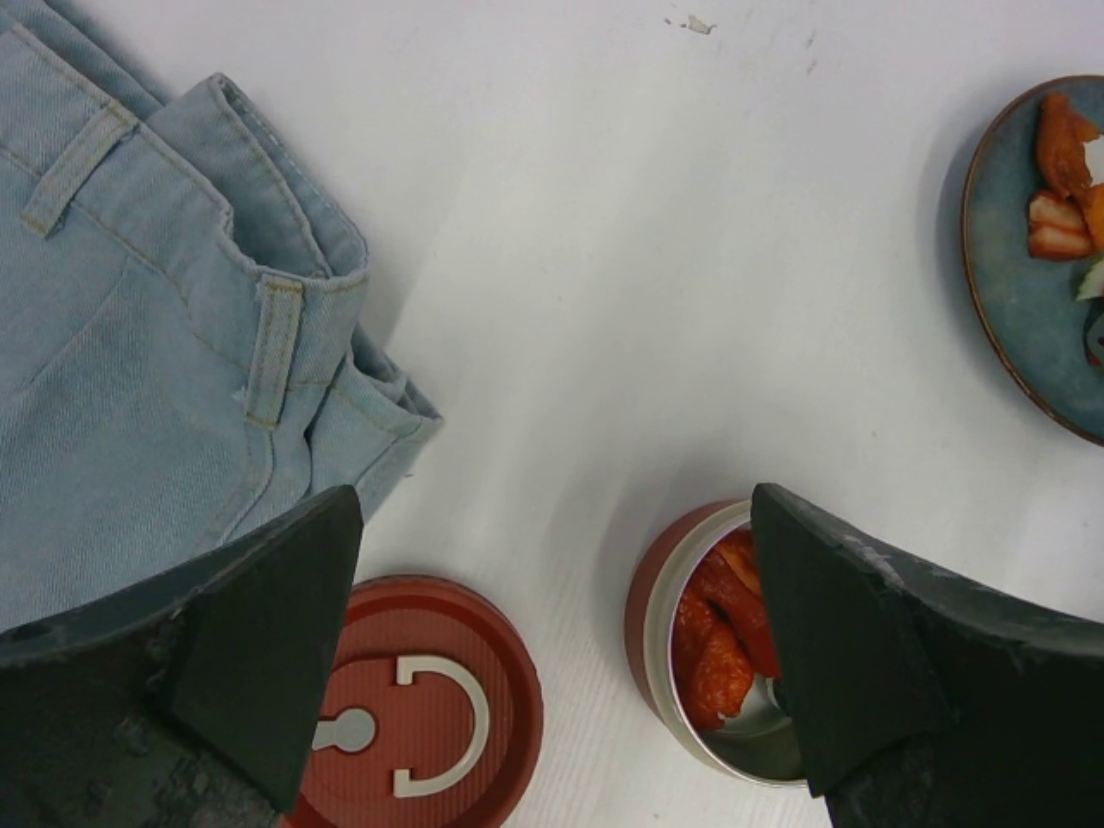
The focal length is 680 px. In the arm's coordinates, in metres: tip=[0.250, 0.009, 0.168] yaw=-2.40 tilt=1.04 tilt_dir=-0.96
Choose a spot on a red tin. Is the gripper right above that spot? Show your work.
Red tin: at (652, 613)
Where the gripper would land: (481, 507)
Error right in the image ≈ 0.065 m
Error up in the image ≈ -0.043 m
Image right, in the arm's axes = (cos(yaw), sin(yaw)) = (cos(-2.40), sin(-2.40)) = (-0.737, -0.675)
Image up, in the arm's axes = (-sin(yaw), cos(yaw)) = (0.675, -0.737)
Move = error right * image right + error up * image up = 0.065 * (-0.737, -0.675) + (-0.043) * (0.675, -0.737) = (-0.077, -0.012) m
Target = tip + move = (0.250, 0.009) + (-0.077, -0.012) = (0.173, -0.003) m
Length of the move = sqrt((-0.077)^2 + (-0.012)^2) = 0.078 m
Lined up (within 0.02 m)? 0.078 >= 0.02, so no
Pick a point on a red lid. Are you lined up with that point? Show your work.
Red lid: at (404, 708)
Where the gripper would land: (481, 507)
Error right in the image ≈ -0.032 m
Error up in the image ≈ -0.079 m
Image right, in the arm's axes = (cos(yaw), sin(yaw)) = (cos(-2.40), sin(-2.40)) = (-0.737, -0.675)
Image up, in the arm's axes = (-sin(yaw), cos(yaw)) = (0.675, -0.737)
Move = error right * image right + error up * image up = -0.032 * (-0.737, -0.675) + (-0.079) * (0.675, -0.737) = (-0.030, 0.080) m
Target = tip + move = (0.250, 0.009) + (-0.030, 0.080) = (0.220, 0.089) m
Length of the move = sqrt((-0.030)^2 + 0.080^2) = 0.085 m
Lined up (within 0.02 m)? 0.085 >= 0.02, so no
